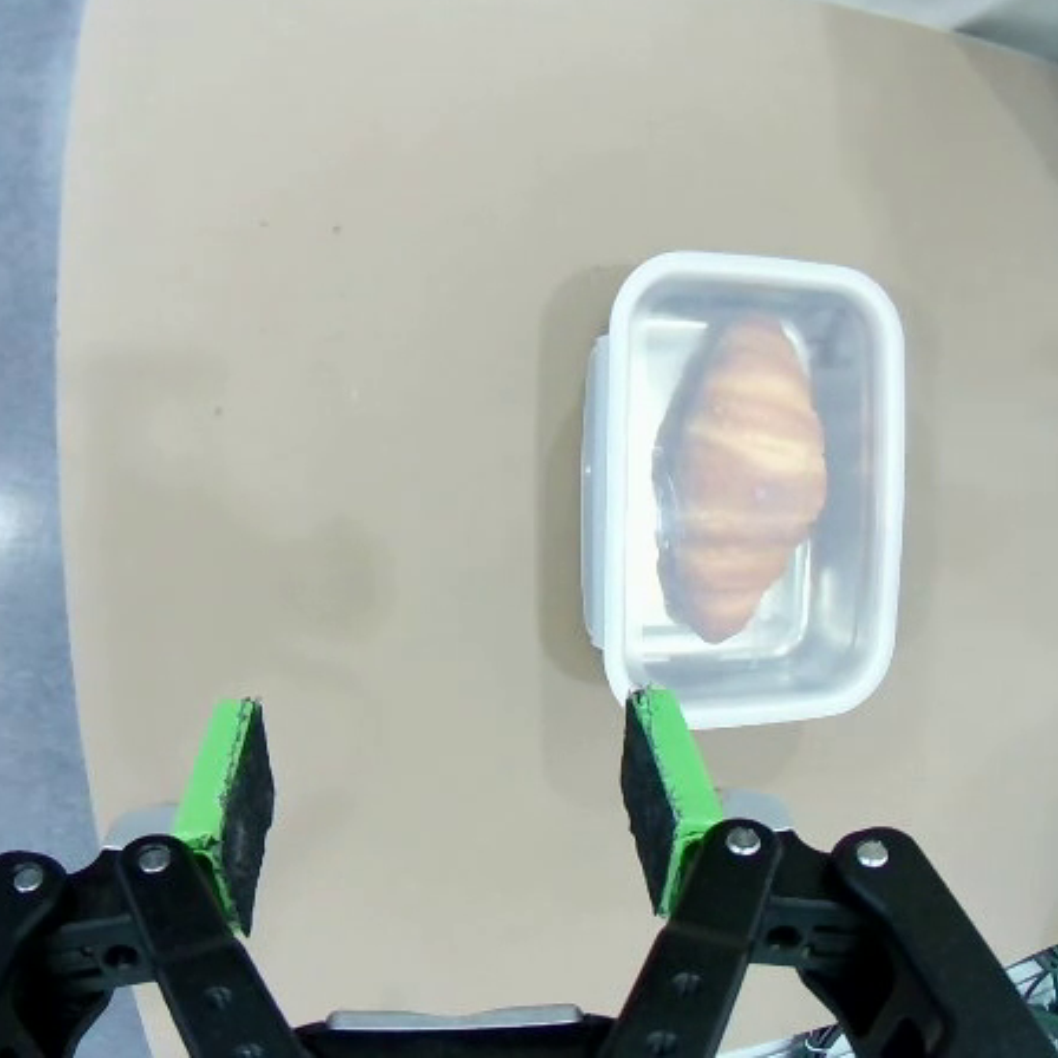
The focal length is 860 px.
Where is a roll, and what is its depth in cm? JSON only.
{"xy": [740, 475], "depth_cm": 38.3}
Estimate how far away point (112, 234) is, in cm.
34.7
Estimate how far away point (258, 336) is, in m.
0.360
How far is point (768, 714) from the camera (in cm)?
37.0
